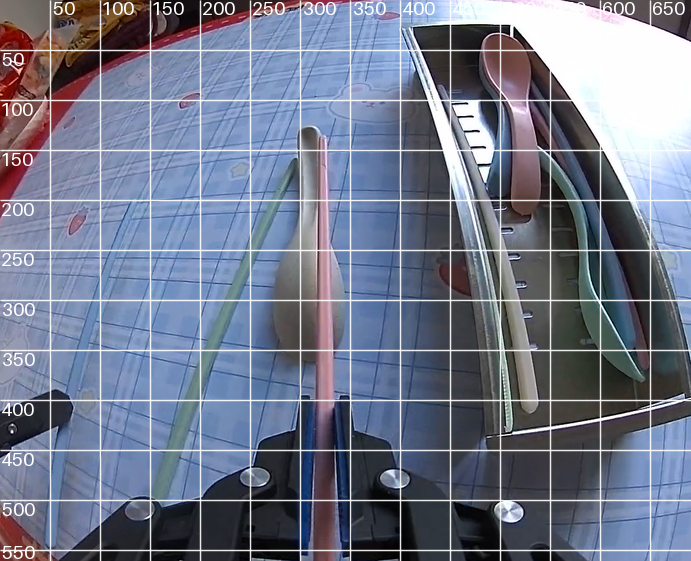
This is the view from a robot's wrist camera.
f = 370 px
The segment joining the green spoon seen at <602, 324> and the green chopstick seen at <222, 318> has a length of 190 millimeters.
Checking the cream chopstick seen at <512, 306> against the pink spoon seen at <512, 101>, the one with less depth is the cream chopstick.
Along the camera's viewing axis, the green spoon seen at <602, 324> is 132 millimeters out.
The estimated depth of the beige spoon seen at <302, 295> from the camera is 177 millimeters.
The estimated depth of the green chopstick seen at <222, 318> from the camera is 197 millimeters.
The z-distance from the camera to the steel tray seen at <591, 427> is 102 millimeters.
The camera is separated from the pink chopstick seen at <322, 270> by 155 millimeters.
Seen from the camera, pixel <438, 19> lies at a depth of 309 millimeters.
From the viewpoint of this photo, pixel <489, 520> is 60 millimeters away.
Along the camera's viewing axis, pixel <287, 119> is 265 millimeters out.
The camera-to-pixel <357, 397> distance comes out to 165 millimeters.
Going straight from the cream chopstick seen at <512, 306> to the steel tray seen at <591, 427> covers 72 millimeters.
